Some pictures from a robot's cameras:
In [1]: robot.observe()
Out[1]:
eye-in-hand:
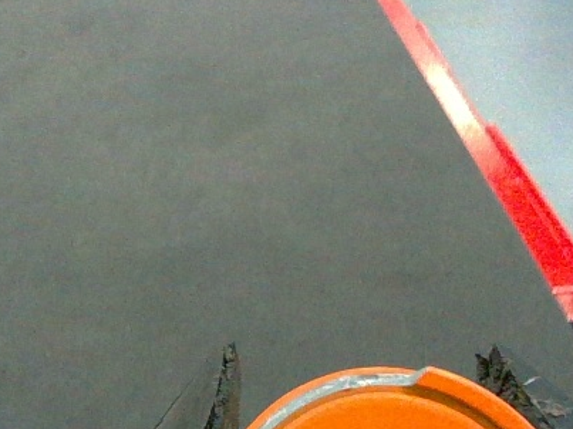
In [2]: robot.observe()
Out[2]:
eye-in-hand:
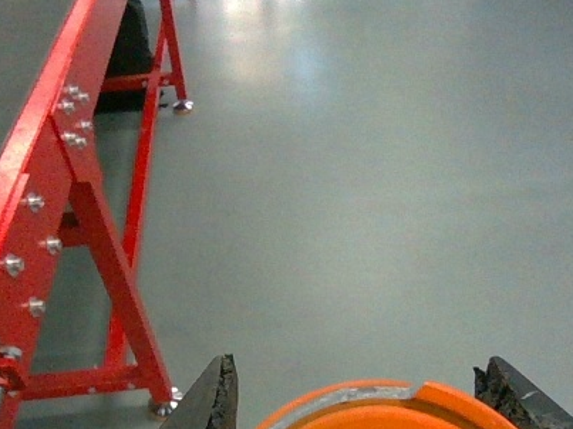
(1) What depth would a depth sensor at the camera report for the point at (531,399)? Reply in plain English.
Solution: I'd estimate 0.082 m.
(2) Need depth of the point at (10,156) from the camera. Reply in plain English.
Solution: Maybe 0.572 m.
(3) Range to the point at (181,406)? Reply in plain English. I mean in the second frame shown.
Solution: About 0.090 m.
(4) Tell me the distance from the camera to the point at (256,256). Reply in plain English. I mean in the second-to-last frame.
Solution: Approximately 0.410 m.
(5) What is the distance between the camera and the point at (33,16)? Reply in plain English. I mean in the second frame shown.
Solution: I'd say 0.895 m.
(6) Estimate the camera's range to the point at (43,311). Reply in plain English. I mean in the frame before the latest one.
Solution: That's 0.375 m.
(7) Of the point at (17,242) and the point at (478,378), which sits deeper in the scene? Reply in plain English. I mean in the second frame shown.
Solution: The point at (17,242) is further.
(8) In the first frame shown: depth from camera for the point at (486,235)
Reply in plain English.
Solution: Around 0.415 m.
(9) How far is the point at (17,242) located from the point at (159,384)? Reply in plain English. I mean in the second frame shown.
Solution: Approximately 0.761 m.
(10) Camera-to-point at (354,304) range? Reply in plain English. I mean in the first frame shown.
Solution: It's about 0.369 m away.
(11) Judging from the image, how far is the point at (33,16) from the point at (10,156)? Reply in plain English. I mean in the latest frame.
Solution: My estimate is 0.420 m.
